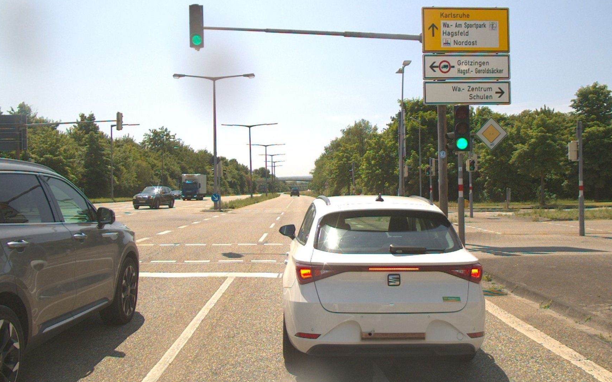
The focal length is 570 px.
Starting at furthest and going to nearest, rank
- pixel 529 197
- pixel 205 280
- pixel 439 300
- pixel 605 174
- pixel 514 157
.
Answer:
pixel 529 197 > pixel 605 174 > pixel 514 157 > pixel 205 280 > pixel 439 300

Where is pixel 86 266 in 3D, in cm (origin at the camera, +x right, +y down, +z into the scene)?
(-199, 66, 524)

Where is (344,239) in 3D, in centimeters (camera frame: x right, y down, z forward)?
(29, 35, 425)

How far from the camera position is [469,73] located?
16.4m

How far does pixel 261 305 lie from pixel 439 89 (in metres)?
10.6

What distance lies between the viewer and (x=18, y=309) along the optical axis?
4.14m

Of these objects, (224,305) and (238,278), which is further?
(238,278)

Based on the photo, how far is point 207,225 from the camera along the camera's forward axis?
79.1 feet

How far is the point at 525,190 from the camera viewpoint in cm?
5531

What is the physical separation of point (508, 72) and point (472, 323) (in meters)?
13.9

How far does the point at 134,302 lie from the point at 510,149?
174ft

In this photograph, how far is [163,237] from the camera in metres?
18.2

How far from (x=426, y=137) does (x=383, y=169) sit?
20.1 ft

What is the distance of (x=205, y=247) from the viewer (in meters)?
15.1

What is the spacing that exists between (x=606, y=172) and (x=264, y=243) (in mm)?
47209

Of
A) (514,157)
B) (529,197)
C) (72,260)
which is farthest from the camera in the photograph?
(529,197)

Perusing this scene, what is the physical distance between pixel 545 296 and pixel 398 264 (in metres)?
4.29

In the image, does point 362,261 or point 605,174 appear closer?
point 362,261

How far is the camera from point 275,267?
37.0 feet

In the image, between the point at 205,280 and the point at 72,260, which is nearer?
the point at 72,260

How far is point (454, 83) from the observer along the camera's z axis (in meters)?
16.4

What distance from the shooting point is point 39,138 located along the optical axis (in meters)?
63.4

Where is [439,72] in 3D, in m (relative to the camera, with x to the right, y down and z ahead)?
(3.84, -3.25, 16.34)
